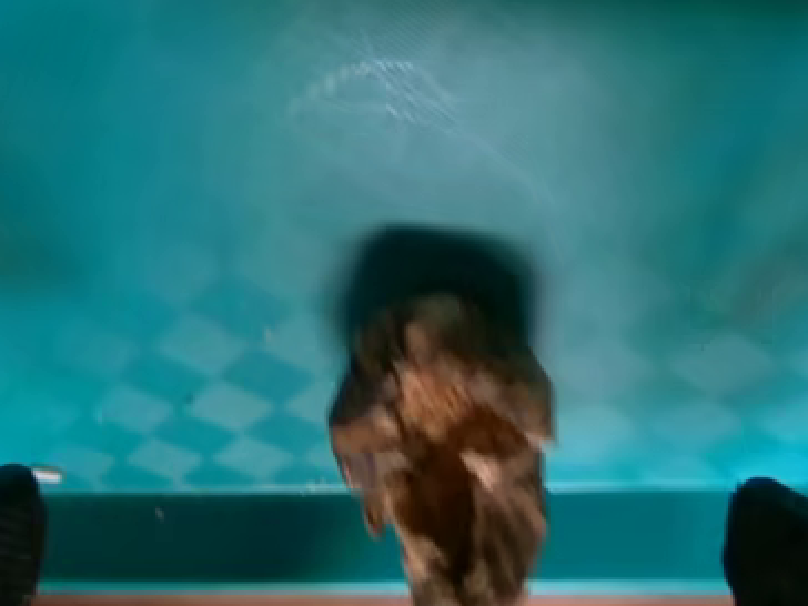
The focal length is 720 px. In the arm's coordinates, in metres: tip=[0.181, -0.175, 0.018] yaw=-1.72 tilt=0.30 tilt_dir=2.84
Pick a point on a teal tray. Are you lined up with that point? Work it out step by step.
Teal tray: at (78, 81)
Where the gripper would land: (384, 461)
Offset right in the image ≈ -0.035 m
Offset up in the image ≈ 0.048 m
Image right, in the arm's axes = (cos(yaw), sin(yaw)) = (cos(-1.72), sin(-1.72)) = (-0.149, -0.989)
Image up, in the arm's axes = (-sin(yaw), cos(yaw)) = (0.989, -0.149)
Move = offset right · image right + offset up · image up = -0.035 · (-0.149, -0.989) + 0.048 · (0.989, -0.149) = (0.053, 0.027) m
Target = tip + move = (0.181, -0.175) + (0.053, 0.027) = (0.234, -0.148) m
Length of the move = √(0.053² + 0.027²) = 0.059 m
Lined up (within 0.02 m)? 0.059 ≥ 0.02, so no
